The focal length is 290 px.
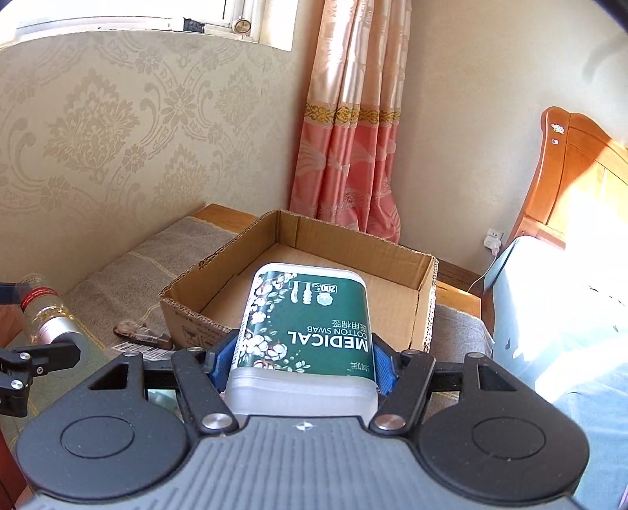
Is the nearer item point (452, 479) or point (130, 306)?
point (452, 479)

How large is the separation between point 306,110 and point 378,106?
0.858 feet

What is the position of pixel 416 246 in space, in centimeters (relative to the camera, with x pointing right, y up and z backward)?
(60.1, 12.2, -147.7)

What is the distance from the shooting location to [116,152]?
35.0 cm

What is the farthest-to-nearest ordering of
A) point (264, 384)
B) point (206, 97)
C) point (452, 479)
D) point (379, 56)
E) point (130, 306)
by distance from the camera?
1. point (379, 56)
2. point (206, 97)
3. point (130, 306)
4. point (264, 384)
5. point (452, 479)

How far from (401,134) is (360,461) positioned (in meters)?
1.429

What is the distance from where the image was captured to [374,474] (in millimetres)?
41

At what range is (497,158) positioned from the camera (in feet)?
3.550

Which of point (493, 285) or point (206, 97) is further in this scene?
point (493, 285)

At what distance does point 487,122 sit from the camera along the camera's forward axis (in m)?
1.020

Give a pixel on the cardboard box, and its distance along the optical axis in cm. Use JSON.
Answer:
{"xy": [393, 251], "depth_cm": 41.2}

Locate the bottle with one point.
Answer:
[43, 314]

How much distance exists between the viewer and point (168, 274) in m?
0.404

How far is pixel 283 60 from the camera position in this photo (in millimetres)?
632

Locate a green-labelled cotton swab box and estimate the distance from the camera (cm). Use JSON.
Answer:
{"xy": [310, 326], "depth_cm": 11.3}

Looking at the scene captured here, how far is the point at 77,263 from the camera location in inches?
13.69

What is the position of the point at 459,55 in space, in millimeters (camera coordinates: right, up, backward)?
(703, 961, -906)

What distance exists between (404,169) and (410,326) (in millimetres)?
1149

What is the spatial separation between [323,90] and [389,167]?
58.0cm

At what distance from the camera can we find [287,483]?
0.129ft
